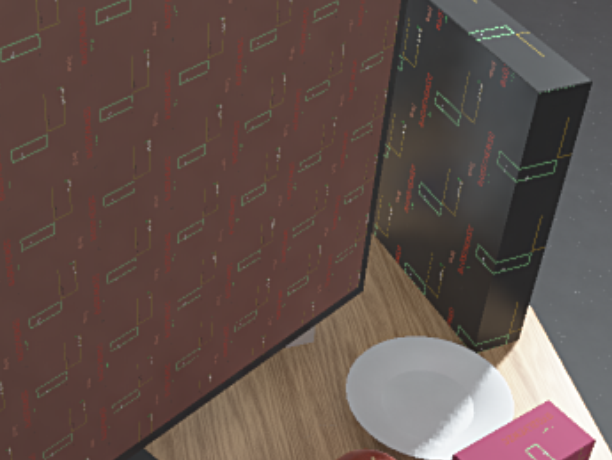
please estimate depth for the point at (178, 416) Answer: Approx. 78.3 cm.
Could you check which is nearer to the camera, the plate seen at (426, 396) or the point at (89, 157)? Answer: The point at (89, 157).
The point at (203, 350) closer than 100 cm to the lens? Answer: Yes.
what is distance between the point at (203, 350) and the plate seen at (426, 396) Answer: Approx. 25.8 cm.
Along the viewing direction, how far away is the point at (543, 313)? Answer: Approx. 231.5 cm.
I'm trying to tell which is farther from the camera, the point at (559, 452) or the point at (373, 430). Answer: The point at (373, 430).
